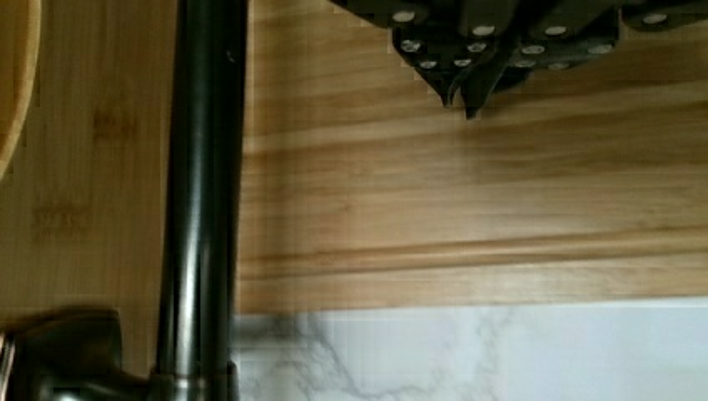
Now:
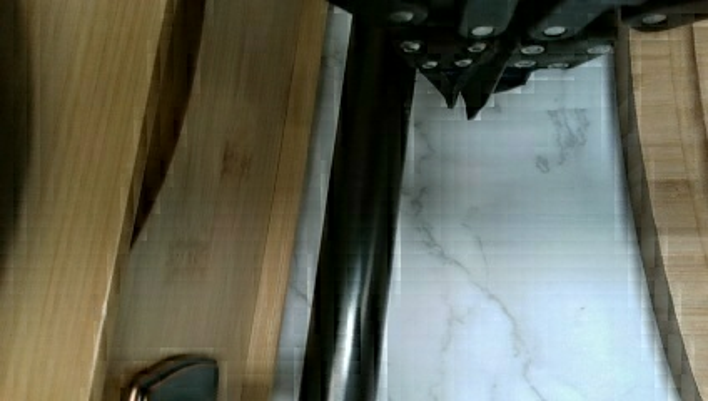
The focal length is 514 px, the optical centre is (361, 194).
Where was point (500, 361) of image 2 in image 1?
out of view
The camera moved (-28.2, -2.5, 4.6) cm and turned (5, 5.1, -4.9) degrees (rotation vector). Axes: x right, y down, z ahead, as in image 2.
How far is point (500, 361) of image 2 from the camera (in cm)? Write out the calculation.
Match in image 1: out of view, so can't triangulate
Depth by eye ~ 20.6 cm
